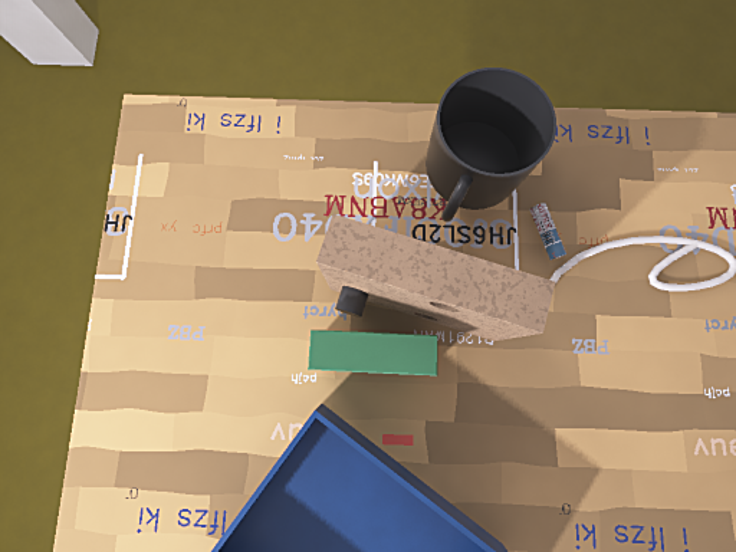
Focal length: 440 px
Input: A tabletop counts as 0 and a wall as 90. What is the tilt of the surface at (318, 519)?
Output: 0°
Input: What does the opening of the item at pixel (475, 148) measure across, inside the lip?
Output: 0.088m
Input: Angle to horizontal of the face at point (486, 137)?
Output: 0°
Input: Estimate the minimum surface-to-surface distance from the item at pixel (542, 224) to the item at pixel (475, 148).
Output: 0.022m
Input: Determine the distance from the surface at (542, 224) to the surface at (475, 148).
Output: 0.096m
